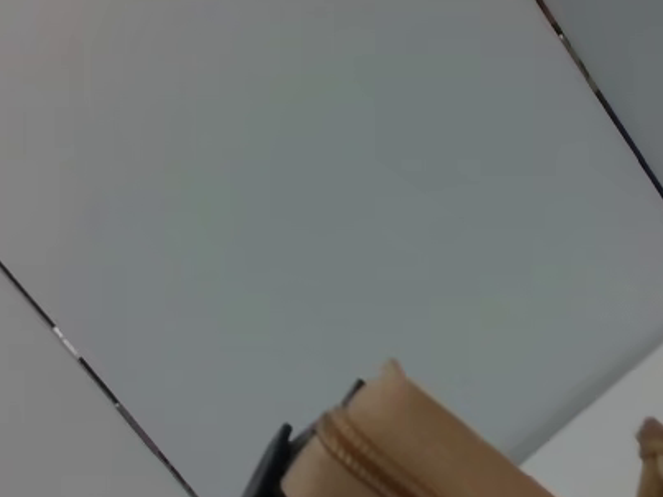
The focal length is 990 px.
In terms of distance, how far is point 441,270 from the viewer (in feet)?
2.268

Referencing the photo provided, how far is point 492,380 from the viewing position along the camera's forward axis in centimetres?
70.8

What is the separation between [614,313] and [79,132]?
1.278ft

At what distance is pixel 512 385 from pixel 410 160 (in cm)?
18.0

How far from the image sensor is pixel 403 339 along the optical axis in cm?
69.4

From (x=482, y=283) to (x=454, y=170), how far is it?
0.083 metres

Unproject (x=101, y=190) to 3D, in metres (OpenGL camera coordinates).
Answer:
(-0.147, 0.037, -0.647)

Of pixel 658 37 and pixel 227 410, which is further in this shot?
pixel 227 410

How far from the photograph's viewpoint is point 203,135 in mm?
653

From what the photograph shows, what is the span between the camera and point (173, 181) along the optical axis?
2.144 feet

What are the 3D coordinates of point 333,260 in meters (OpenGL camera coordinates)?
(0.001, -0.008, -0.678)

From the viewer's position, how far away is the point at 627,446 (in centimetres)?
62.9

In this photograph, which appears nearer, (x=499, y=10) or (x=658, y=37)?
(x=658, y=37)

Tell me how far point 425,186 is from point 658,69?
170mm

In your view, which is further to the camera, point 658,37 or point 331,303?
point 331,303

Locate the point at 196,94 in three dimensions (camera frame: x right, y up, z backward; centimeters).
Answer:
(-8.7, 9.9, -64.8)

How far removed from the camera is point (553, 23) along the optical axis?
679 mm

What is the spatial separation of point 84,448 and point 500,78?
37.2 cm

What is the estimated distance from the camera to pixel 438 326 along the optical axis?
27.42 inches

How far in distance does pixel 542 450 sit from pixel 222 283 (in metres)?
0.253

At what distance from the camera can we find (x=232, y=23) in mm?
646
